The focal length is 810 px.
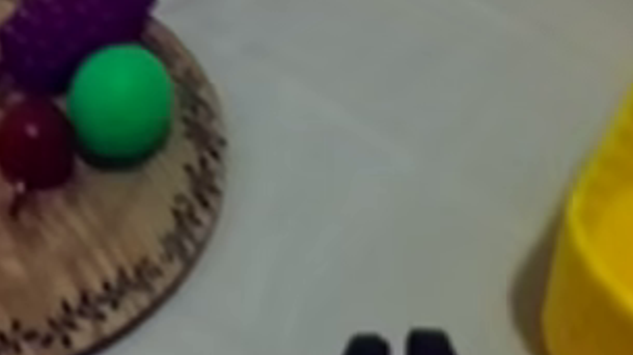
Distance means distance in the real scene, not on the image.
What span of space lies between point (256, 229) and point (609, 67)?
336mm

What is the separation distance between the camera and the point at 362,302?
452mm

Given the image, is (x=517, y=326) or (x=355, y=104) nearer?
(x=517, y=326)

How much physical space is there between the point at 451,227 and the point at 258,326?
0.141 meters

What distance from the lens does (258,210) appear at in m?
0.478

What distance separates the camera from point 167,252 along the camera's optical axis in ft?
1.432

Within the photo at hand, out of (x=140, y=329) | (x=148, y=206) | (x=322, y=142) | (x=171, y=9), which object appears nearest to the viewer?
(x=140, y=329)

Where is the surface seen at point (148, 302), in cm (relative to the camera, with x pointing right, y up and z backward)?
(-8.9, -6.4, -41.5)

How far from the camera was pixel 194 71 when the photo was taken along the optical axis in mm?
521

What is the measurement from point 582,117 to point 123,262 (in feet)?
1.156

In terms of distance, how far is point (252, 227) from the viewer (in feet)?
1.542

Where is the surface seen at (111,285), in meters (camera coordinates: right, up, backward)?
(-0.110, -0.056, -0.419)

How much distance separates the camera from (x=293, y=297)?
44.6cm

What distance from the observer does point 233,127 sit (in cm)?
51.5

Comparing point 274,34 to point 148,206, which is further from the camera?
point 274,34

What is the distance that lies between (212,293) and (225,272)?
1.6 cm

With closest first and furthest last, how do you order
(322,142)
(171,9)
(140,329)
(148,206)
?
1. (140,329)
2. (148,206)
3. (322,142)
4. (171,9)

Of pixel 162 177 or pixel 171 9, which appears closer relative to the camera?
pixel 162 177

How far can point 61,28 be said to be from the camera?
0.478 meters

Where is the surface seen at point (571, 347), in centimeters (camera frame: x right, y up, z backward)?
(13.5, -9.1, -40.9)

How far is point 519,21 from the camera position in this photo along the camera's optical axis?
639 millimetres

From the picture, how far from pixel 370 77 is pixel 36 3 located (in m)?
0.236

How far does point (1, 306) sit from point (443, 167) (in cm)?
29.0
